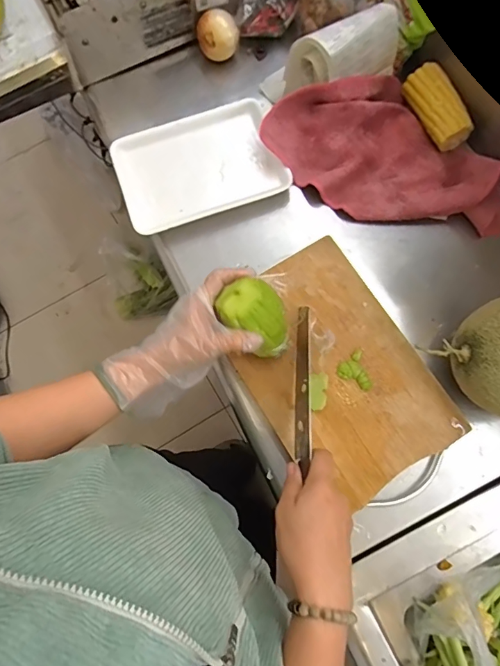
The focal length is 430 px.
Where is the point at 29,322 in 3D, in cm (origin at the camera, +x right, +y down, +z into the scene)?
(-72.9, -3.6, 141.5)

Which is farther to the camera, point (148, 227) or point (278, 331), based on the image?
point (148, 227)

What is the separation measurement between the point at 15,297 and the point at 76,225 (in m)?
0.322

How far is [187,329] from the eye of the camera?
1.454 feet

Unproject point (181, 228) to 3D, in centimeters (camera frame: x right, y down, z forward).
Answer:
(-9.1, -14.0, 57.1)

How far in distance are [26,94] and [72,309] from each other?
0.908 meters

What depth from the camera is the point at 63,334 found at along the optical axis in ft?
4.735

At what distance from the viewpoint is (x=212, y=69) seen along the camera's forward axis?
66.4 centimetres

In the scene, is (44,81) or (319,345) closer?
(319,345)

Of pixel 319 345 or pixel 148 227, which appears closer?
pixel 319 345

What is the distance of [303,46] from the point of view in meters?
0.559

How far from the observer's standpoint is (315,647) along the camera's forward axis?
31.8 cm

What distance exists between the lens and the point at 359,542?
1.601 ft

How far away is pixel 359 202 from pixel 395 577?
462 mm

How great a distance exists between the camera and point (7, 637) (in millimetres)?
172

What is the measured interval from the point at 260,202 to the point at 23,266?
1.195 meters

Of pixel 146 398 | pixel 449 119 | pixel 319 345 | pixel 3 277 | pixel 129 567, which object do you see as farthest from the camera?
pixel 3 277

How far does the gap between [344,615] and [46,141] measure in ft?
5.583

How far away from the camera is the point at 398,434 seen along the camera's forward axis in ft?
1.641

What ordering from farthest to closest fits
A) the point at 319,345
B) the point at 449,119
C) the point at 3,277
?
1. the point at 3,277
2. the point at 449,119
3. the point at 319,345

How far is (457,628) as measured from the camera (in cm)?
40.0

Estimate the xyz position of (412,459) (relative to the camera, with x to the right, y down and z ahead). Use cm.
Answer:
(18.7, 14.6, 49.2)

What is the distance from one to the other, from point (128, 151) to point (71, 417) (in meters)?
0.377
